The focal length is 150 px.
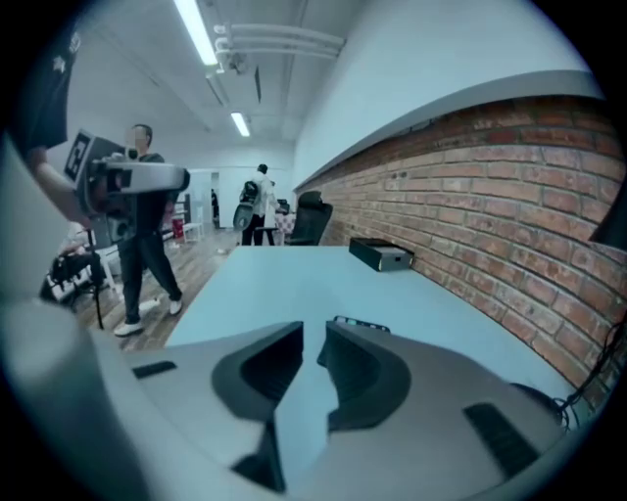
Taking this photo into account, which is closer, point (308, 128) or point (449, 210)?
point (449, 210)

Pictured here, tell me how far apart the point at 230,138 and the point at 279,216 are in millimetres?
3741

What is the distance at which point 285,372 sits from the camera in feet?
0.259

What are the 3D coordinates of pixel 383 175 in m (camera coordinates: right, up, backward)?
(0.409, 0.437, -0.761)

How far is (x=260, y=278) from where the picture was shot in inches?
17.31

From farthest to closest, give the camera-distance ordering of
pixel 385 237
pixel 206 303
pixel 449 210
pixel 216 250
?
pixel 216 250 > pixel 385 237 > pixel 449 210 > pixel 206 303

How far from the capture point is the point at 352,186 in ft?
3.714

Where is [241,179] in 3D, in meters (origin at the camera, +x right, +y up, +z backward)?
(-2.235, 2.190, -4.035)

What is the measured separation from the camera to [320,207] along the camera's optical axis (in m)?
1.298

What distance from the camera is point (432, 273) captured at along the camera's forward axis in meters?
0.487

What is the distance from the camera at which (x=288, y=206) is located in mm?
4202

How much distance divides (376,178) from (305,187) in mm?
2497

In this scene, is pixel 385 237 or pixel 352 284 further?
pixel 385 237

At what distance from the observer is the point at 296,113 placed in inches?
98.96

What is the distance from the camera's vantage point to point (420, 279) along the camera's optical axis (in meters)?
0.498

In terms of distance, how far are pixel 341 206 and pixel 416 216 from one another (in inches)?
33.15

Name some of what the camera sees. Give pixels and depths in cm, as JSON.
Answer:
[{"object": "flat black box", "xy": [382, 254], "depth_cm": 52.5}]

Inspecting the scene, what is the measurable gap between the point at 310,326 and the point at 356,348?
231 mm
